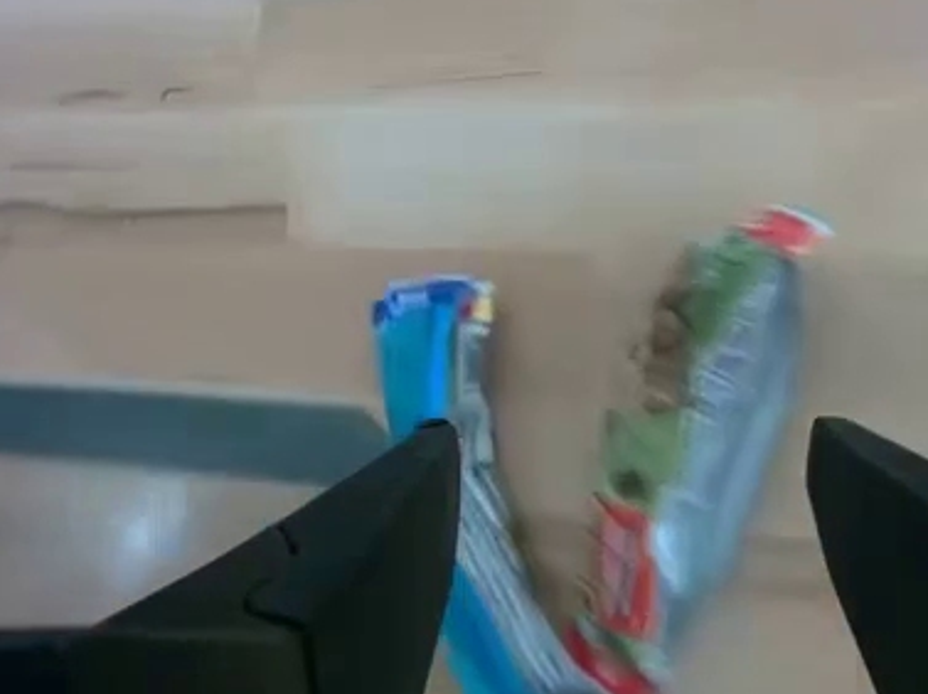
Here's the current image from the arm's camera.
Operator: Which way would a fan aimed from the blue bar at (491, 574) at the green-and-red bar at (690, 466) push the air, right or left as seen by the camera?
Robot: right
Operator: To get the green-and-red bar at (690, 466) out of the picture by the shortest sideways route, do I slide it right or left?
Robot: right
